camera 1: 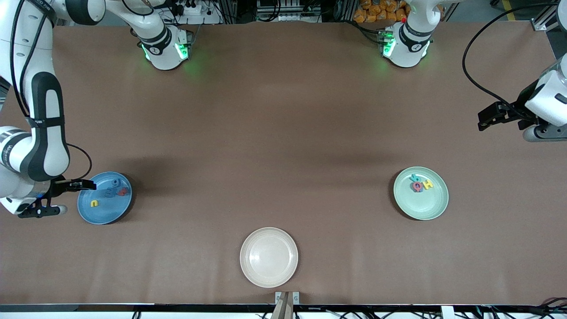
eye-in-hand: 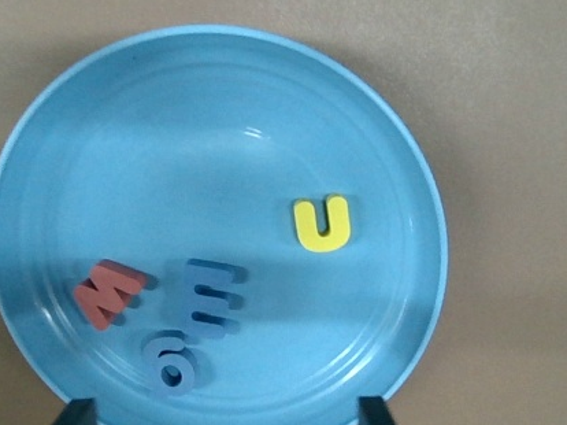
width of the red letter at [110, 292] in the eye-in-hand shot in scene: 2 cm
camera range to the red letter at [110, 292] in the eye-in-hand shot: 25 cm
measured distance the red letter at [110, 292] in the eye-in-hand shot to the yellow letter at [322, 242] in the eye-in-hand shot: 10 cm
